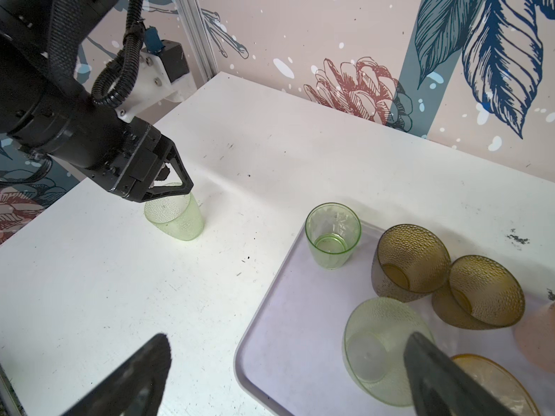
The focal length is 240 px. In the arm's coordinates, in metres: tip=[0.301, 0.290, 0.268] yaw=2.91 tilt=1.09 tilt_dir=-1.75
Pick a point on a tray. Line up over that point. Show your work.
Tray: pixel (290, 371)
Going straight down, the gripper lands at: (308, 374)
Offset right in the image ≈ -0.022 m
Offset up in the image ≈ 0.003 m
Image right, in the arm's axes = (cos(yaw), sin(yaw)) = (cos(2.91), sin(2.91)) = (-0.973, 0.230)
Image up, in the arm's axes = (-sin(yaw), cos(yaw)) = (-0.230, -0.973)
Move = offset right × image right + offset up × image up = -0.022 × (-0.973, 0.230) + 0.003 × (-0.230, -0.973) = (0.021, -0.008) m
New position = tip + move = (0.301, 0.290) + (0.021, -0.008) = (0.322, 0.282) m
Distance to move = √(0.021² + (-0.008)²) = 0.022 m
Already lined up (within 0.02 m)? 0.022 ≥ 0.02, so no
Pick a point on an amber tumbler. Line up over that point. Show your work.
Amber tumbler: pixel (478, 301)
Going straight down, the gripper lands at: (308, 374)
Offset right in the image ≈ 0.225 m
Offset up in the image ≈ 0.070 m
Image right, in the arm's axes = (cos(yaw), sin(yaw)) = (cos(2.91), sin(2.91)) = (-0.973, 0.230)
Image up, in the arm's axes = (-sin(yaw), cos(yaw)) = (-0.230, -0.973)
Move = offset right × image right + offset up × image up = 0.225 × (-0.973, 0.230) + 0.070 × (-0.230, -0.973) = (-0.235, -0.016) m
New position = tip + move = (0.301, 0.290) + (-0.235, -0.016) = (0.066, 0.274) m
Distance to move = √((-0.235)² + (-0.016)²) = 0.236 m
Already lined up (within 0.02 m)? 0.236 ≥ 0.02, so no
